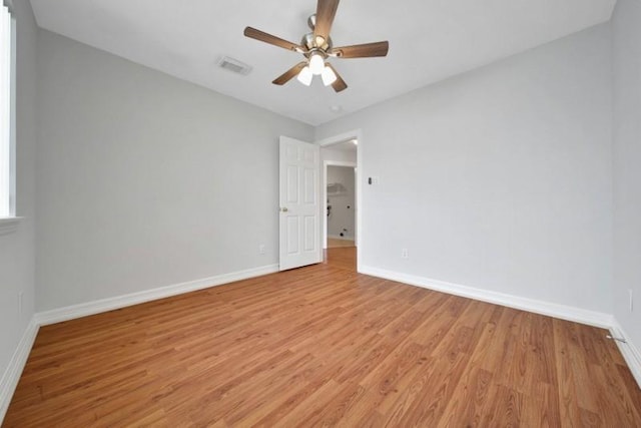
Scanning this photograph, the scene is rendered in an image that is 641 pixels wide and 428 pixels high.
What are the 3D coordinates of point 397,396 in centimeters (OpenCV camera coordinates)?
(39, 92, 117)

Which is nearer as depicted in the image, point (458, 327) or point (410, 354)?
point (410, 354)

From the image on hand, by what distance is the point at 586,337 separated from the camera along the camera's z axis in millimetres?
1701

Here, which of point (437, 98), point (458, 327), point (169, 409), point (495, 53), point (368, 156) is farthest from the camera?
point (368, 156)

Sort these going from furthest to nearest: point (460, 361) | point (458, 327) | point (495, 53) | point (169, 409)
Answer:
1. point (495, 53)
2. point (458, 327)
3. point (460, 361)
4. point (169, 409)

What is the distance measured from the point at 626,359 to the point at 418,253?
1652 mm

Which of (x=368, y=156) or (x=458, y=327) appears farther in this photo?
(x=368, y=156)

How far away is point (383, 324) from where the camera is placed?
190 cm

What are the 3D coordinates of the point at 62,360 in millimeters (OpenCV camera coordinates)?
(-1617, 917, 1455)

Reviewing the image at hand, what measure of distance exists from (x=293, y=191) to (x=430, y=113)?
2.14 metres

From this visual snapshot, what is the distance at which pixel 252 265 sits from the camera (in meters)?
3.29

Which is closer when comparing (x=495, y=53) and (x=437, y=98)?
(x=495, y=53)

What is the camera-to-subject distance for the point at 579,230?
194cm

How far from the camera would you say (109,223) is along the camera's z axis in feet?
7.23

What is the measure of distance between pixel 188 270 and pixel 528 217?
3.55 meters

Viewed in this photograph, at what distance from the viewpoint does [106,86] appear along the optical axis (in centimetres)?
218

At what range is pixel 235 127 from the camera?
3.12 meters

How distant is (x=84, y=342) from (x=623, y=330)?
12.4 feet

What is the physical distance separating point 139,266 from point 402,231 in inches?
118

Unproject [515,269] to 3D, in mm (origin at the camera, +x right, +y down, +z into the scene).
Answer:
(1865, 527, 2223)

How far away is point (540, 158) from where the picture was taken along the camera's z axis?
209 centimetres

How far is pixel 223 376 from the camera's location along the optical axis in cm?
131

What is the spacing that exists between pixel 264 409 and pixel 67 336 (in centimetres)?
174
